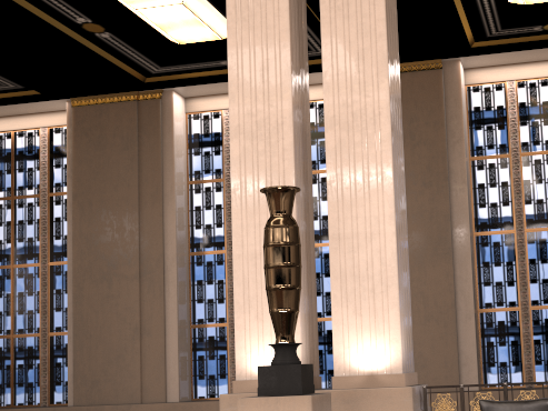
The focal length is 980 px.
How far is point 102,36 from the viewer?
1589 centimetres

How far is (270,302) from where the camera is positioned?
8614mm

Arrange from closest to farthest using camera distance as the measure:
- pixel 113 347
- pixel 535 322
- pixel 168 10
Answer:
pixel 168 10 → pixel 535 322 → pixel 113 347

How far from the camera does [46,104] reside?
63.0 ft

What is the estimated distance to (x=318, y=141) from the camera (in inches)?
706

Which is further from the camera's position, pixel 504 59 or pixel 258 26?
pixel 504 59

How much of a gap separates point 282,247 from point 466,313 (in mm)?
8221

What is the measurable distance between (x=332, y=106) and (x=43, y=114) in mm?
10808

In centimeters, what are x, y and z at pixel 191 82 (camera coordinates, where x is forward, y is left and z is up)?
(1798, 146, 220)

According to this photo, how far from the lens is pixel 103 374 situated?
701 inches

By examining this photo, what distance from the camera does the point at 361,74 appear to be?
33.2 feet

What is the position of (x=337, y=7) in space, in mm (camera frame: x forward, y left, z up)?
(10304, -669, 2069)

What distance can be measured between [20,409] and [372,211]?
10.4 metres

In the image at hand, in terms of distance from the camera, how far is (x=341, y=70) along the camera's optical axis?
1018 cm

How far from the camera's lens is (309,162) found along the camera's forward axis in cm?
1077

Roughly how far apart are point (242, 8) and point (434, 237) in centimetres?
698

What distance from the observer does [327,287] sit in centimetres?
1747

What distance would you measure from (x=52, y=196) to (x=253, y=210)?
10.0 metres

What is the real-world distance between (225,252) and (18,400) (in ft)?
16.0

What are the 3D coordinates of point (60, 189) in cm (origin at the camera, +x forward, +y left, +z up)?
(1939, 406, 30)

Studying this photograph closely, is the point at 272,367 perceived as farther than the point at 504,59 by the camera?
No

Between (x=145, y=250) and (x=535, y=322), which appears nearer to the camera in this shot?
(x=535, y=322)

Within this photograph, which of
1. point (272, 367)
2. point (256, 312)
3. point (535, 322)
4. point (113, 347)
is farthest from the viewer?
point (113, 347)
